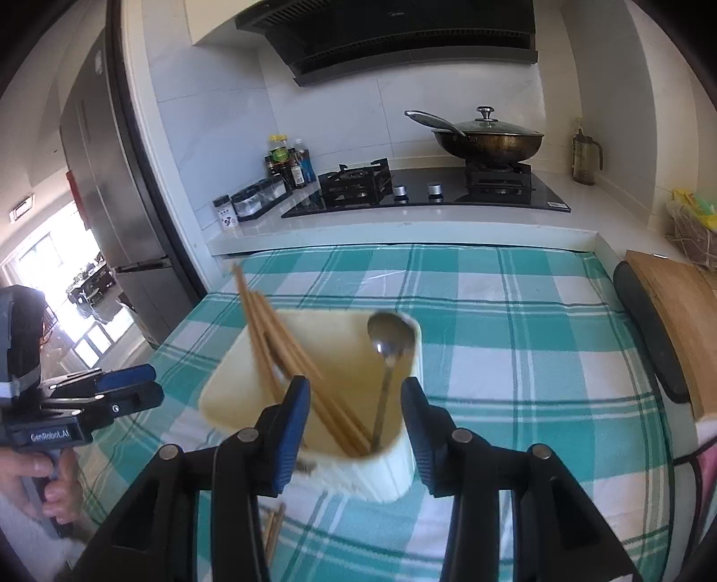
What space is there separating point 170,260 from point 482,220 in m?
0.943

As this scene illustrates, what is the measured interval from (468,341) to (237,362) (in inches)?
10.77

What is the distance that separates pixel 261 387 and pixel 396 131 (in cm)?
101.5

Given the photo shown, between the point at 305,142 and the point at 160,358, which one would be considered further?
the point at 305,142

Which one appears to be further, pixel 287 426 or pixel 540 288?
pixel 540 288

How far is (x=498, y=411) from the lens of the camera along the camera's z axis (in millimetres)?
249

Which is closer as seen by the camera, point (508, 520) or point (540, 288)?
point (508, 520)

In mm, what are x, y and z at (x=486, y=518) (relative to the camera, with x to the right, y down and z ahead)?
(31, 49, 45)

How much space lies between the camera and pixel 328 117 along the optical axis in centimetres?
91.0

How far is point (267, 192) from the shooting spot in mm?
858

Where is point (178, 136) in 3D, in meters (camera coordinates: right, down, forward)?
(-0.522, -0.516, 0.574)

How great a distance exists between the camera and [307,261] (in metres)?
0.592

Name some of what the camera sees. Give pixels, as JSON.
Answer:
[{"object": "range hood", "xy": [403, 40]}]

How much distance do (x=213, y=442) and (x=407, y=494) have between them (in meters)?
0.238

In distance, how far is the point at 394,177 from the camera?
83.0cm

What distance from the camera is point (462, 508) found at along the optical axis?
0.050 metres

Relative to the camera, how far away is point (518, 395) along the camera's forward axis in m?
0.255

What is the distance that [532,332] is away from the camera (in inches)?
12.32
